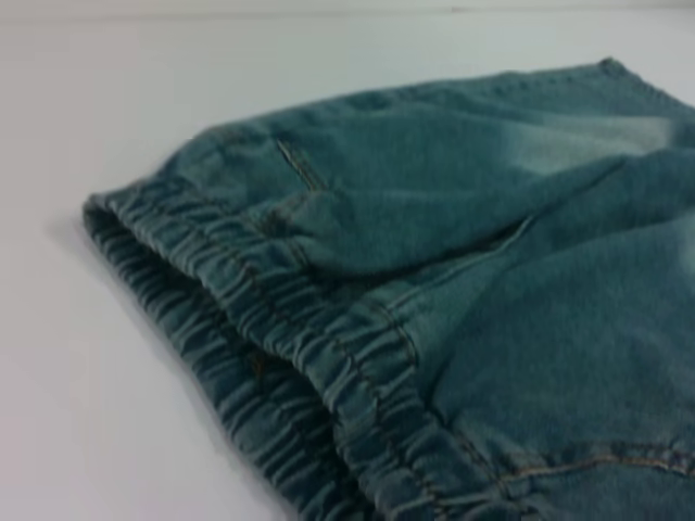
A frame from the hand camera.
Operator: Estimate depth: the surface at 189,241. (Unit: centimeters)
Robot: 27 cm, roughly.
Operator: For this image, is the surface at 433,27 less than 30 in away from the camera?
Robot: Yes
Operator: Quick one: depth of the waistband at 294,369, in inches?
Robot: 10 in.
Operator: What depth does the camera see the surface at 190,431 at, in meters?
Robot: It's roughly 0.23 m from the lens.
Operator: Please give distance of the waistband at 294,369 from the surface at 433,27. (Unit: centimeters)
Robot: About 42 cm apart.
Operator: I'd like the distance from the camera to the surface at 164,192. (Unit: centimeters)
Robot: I'd estimate 30 cm.
